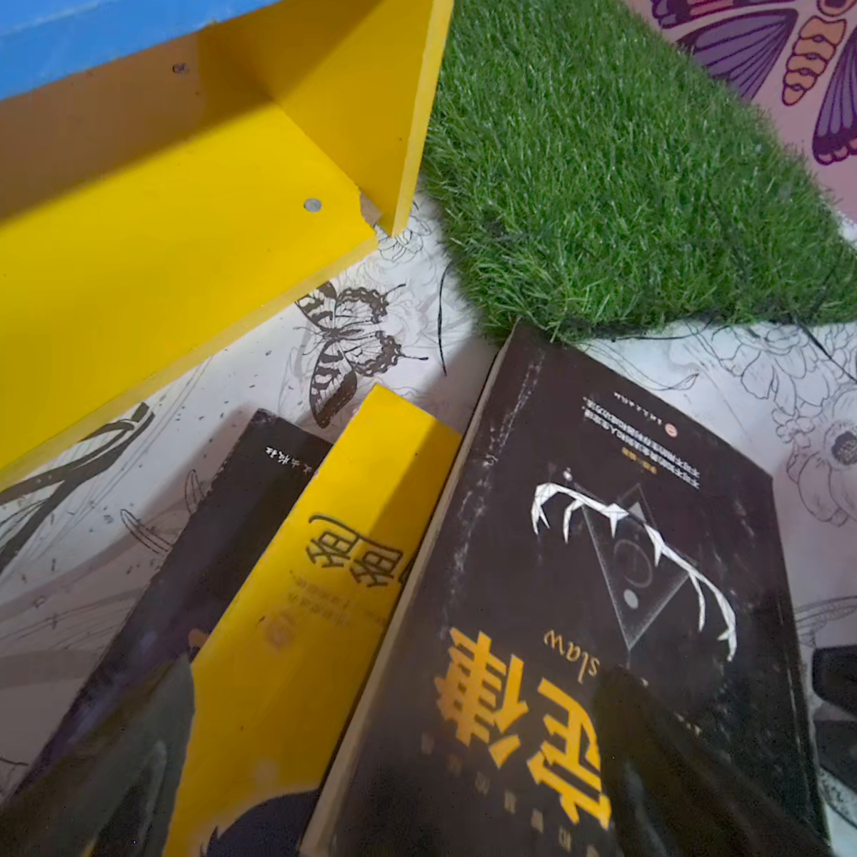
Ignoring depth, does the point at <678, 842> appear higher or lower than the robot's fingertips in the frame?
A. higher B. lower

B. lower

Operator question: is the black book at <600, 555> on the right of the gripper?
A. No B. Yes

B. Yes

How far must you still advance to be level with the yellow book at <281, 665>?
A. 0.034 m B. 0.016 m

A. 0.034 m

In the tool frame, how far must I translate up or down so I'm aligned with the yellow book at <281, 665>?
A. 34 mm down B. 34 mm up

A. 34 mm down

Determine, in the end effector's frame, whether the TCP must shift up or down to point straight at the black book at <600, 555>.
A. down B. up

A. down

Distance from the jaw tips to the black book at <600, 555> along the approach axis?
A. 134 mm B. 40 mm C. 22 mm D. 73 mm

D. 73 mm

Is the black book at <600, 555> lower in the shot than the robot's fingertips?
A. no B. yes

A. no

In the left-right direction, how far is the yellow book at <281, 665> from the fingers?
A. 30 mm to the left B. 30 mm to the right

A. 30 mm to the left

